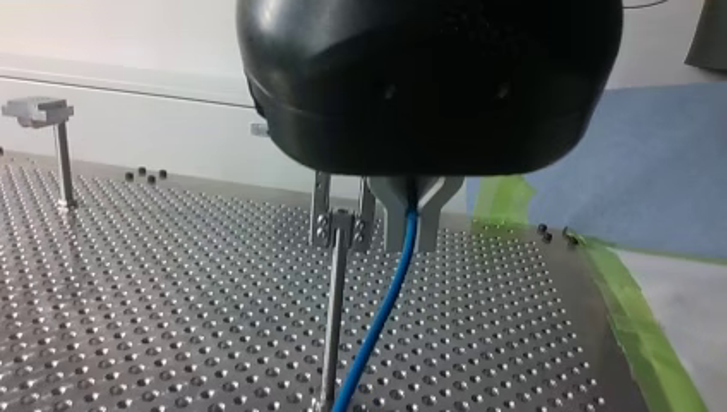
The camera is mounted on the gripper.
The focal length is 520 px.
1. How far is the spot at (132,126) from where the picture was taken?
46.1 in.
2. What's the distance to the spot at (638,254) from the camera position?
24.2 in.
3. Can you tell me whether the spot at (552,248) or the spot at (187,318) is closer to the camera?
The spot at (187,318).
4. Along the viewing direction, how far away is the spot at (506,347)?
15.3 in.
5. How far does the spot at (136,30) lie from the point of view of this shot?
54.1 in.
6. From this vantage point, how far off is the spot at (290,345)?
14.3 in.
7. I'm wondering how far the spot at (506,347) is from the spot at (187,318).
9.3 in.
